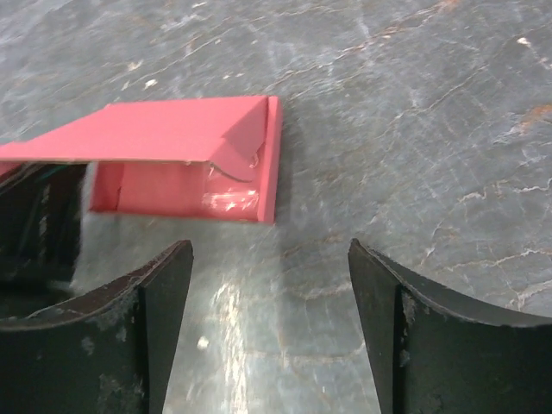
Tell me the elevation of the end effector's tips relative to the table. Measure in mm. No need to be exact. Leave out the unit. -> 75
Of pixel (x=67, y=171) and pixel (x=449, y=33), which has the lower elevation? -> pixel (x=449, y=33)
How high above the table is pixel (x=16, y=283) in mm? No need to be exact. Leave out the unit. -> 86
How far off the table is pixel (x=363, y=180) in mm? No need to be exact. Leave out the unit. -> 0
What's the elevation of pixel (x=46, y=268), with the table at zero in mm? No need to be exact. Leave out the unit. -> 73
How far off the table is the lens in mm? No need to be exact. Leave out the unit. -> 221
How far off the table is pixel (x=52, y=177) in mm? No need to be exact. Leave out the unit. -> 69
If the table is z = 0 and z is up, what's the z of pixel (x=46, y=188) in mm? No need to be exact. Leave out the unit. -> 73
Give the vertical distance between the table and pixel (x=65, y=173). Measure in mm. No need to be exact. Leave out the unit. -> 61
